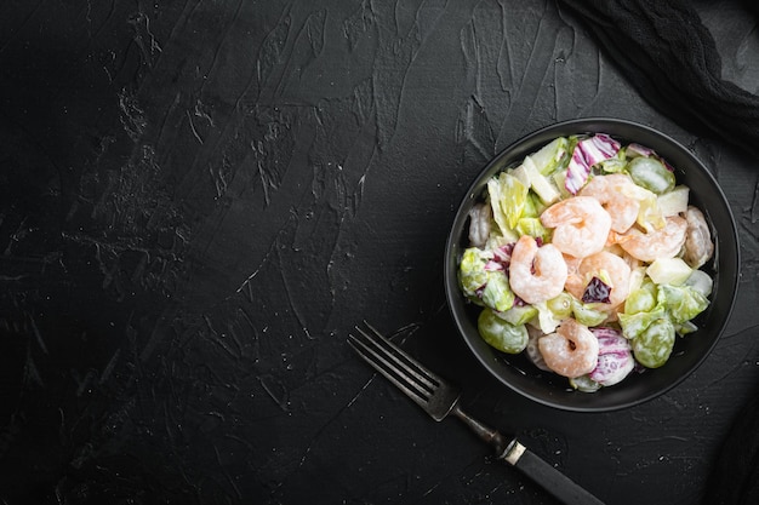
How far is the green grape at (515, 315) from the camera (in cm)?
75.5
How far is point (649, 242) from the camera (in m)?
0.761
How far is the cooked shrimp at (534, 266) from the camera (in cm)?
73.8
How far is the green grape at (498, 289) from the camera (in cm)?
74.7
